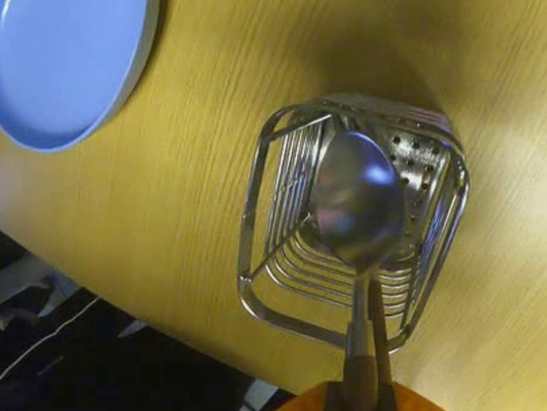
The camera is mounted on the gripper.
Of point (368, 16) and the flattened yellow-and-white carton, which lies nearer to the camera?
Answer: I can't tell, because I don't see any flattened yellow-and-white carton.
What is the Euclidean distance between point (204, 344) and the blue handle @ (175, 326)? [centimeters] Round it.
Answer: I can't answer that: there isn't a blue handle in the photo.
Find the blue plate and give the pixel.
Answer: (66, 25)
